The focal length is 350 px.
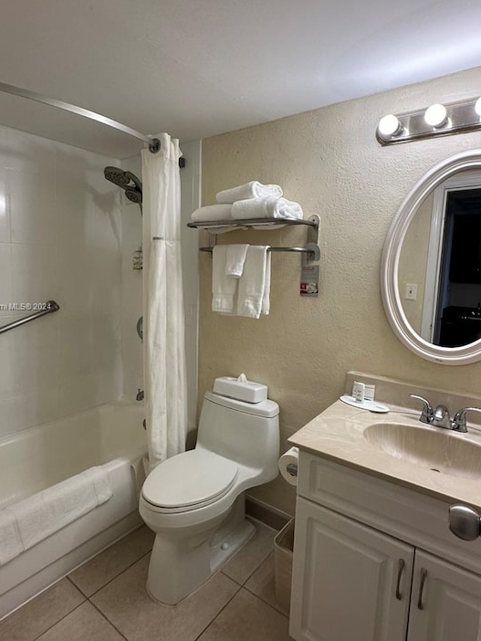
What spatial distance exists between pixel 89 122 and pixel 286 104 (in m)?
1.00

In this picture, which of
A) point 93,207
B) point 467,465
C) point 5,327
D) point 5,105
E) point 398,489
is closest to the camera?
point 398,489

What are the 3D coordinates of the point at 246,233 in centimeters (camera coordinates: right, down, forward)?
(3, -47, 184)

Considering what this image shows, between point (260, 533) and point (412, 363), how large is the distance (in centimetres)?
124

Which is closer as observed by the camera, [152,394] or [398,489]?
[398,489]

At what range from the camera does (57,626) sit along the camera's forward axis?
1378 mm

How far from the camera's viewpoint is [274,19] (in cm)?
100

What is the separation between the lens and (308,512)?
3.97 feet

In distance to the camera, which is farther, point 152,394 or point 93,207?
point 93,207

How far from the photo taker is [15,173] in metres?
1.85

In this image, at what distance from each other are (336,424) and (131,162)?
209cm

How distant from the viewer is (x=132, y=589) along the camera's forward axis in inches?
61.3

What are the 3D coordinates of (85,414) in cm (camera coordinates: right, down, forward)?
(-106, 63, 234)

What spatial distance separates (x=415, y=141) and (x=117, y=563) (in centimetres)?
228

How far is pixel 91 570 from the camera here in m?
1.64

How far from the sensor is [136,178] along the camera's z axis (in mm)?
2076

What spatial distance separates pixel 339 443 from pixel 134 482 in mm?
1211

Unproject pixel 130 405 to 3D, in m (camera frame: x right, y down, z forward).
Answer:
(-0.78, 0.60, 2.45)

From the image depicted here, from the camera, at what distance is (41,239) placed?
201 centimetres

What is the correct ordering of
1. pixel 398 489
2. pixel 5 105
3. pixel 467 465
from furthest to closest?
pixel 5 105 → pixel 467 465 → pixel 398 489

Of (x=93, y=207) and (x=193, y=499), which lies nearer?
(x=193, y=499)

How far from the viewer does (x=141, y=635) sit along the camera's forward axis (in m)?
1.37

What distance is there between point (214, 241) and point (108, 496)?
1430 mm
